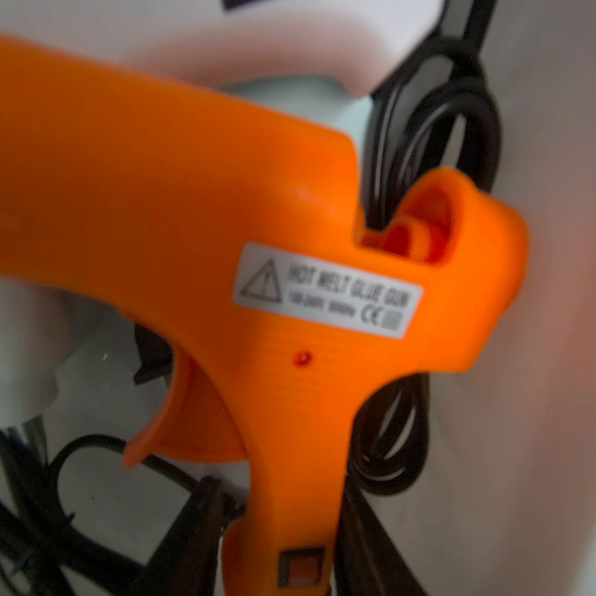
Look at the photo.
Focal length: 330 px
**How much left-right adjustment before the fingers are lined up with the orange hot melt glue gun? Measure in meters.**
My estimate is 0.012 m right.

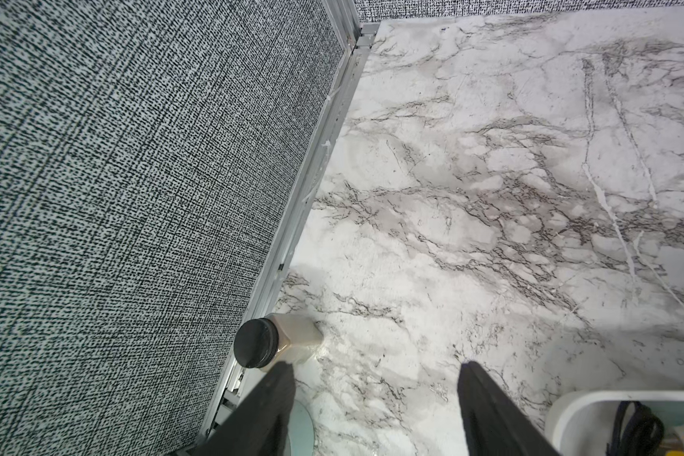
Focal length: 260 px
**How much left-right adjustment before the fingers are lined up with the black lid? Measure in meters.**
My estimate is 0.109 m left.

